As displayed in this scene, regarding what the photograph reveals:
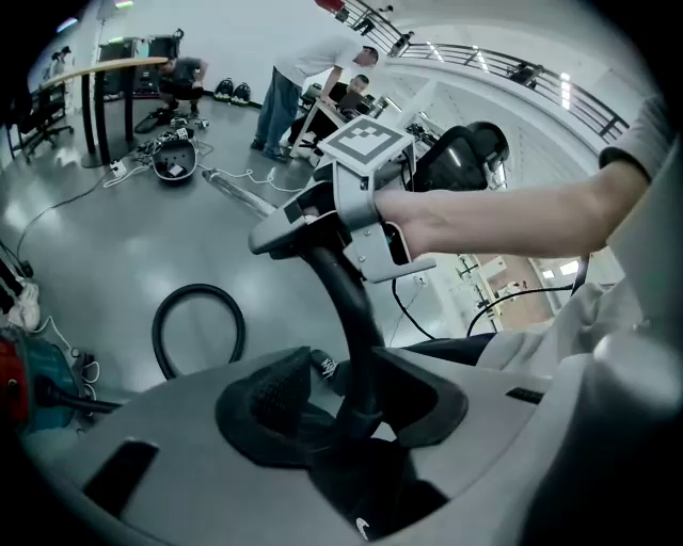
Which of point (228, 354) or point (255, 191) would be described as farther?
point (255, 191)

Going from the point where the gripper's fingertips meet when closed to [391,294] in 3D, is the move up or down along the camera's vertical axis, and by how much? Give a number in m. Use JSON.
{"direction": "down", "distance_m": 0.162}

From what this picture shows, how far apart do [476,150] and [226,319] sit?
1349mm

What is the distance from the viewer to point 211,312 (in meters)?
0.605

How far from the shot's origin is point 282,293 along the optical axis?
854mm

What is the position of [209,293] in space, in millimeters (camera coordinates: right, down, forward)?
(-633, 109, 633)

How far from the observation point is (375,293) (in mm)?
1286

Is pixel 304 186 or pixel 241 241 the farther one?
pixel 304 186

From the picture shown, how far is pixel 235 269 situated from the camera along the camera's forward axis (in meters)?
0.764

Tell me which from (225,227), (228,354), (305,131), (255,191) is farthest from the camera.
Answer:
(305,131)

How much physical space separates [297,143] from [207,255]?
5.636 ft

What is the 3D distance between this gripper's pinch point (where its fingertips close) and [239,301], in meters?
0.796

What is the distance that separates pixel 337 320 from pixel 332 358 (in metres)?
0.233

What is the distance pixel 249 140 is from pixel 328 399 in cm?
252.6

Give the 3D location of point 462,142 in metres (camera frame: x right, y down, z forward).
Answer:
(0.492, -0.533, 0.470)

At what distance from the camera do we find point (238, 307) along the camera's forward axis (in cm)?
65.7

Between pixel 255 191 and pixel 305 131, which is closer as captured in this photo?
pixel 255 191

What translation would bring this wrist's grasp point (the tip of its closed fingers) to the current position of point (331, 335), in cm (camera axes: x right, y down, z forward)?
(-7.9, 32.1, 78.4)

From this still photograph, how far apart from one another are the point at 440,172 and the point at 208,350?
4.268ft

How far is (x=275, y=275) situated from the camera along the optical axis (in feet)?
2.901

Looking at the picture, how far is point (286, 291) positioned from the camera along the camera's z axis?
0.875 m

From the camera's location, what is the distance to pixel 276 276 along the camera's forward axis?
0.885 meters

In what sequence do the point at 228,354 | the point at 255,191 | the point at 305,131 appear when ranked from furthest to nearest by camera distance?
the point at 305,131
the point at 255,191
the point at 228,354

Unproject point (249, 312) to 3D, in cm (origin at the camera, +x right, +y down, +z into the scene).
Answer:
(-45.8, 20.6, 70.7)

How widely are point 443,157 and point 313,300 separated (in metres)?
0.991

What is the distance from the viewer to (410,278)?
5.953ft

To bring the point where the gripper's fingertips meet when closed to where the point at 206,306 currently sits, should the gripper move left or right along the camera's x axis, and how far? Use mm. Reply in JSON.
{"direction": "left", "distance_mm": 636}
